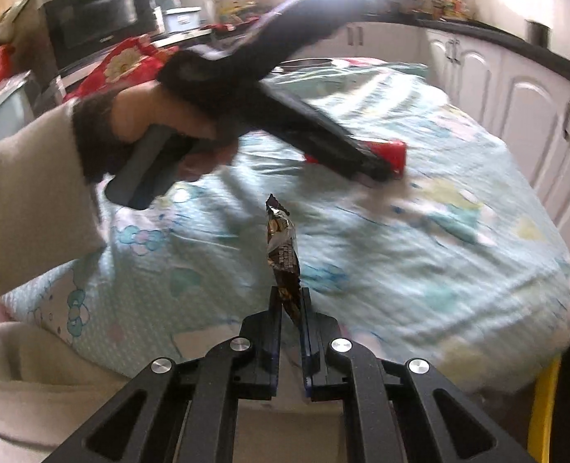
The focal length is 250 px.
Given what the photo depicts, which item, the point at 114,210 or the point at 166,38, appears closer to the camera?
the point at 114,210

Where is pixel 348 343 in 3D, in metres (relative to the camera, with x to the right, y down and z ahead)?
(0.022, 0.039, 0.081)

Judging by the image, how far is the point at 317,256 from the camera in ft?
0.512

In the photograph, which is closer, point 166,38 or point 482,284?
point 482,284

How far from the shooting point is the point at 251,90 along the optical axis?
10.7cm

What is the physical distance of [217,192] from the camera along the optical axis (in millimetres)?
219

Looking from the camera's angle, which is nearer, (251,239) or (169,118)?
(169,118)

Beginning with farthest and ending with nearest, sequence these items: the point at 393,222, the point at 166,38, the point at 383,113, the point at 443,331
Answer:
the point at 166,38
the point at 383,113
the point at 393,222
the point at 443,331

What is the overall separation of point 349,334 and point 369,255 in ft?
0.177

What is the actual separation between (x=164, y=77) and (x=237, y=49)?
3.8cm

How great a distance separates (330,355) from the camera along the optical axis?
0.077m

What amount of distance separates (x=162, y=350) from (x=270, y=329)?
3.34 inches

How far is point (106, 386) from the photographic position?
0.112 metres

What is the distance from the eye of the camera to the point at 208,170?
0.167m

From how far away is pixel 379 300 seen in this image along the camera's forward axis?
129mm

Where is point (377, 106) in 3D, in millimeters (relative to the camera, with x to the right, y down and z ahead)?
(129, -176, 305)

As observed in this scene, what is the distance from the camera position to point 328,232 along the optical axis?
0.559 ft

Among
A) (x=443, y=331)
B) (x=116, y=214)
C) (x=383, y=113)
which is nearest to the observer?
(x=443, y=331)

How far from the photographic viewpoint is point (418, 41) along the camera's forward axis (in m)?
1.051

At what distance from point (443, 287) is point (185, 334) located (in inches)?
6.14

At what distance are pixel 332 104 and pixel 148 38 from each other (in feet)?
1.861

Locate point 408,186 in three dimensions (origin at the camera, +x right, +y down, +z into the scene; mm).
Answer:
(103, -37, 189)

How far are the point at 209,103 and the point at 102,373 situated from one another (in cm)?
18.3
